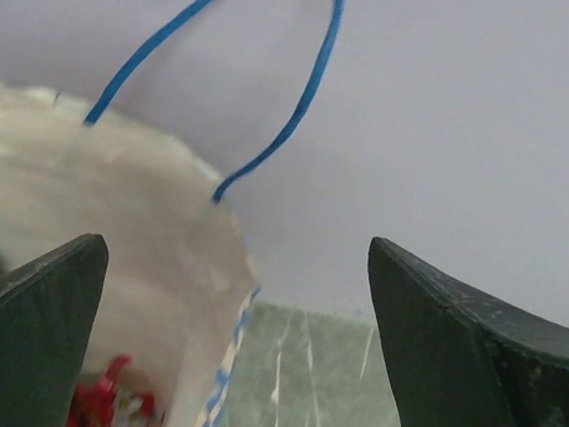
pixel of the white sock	can't see any white sock
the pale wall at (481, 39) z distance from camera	21.2 cm
